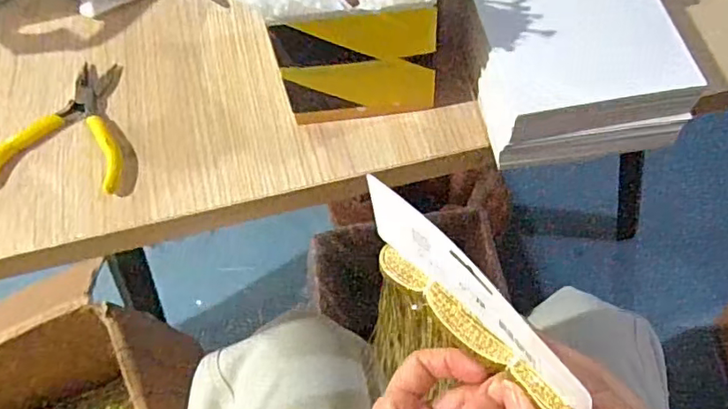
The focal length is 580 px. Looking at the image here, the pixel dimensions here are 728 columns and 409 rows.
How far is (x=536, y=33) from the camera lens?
37.1cm

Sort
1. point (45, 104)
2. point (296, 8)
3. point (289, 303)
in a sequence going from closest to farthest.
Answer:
1. point (296, 8)
2. point (45, 104)
3. point (289, 303)

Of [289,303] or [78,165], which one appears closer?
[78,165]

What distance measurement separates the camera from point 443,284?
0.322 meters

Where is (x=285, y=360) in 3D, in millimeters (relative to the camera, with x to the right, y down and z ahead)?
(-69, 145, 548)

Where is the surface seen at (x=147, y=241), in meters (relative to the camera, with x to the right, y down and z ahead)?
(-0.384, 0.069, 1.122)

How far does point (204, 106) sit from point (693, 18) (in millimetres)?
402

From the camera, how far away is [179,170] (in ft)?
1.372

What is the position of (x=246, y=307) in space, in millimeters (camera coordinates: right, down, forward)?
(-225, 208, 1199)

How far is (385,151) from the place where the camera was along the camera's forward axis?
1.347 ft

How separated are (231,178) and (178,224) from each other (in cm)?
77.2

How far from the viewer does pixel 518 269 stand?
1.257 m

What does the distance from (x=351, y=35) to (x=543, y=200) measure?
0.912 metres

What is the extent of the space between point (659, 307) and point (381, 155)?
978 millimetres

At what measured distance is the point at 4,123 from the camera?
448mm

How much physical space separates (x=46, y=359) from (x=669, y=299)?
1.110 metres

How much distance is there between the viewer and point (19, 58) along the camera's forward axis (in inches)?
18.89

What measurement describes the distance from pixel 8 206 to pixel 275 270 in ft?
2.652

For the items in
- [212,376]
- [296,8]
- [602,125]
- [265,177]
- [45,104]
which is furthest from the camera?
[212,376]

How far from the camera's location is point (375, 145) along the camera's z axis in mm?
414

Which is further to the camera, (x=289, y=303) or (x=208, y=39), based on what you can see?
(x=289, y=303)

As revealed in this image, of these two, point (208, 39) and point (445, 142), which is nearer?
point (445, 142)

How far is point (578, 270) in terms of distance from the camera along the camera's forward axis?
1.224m
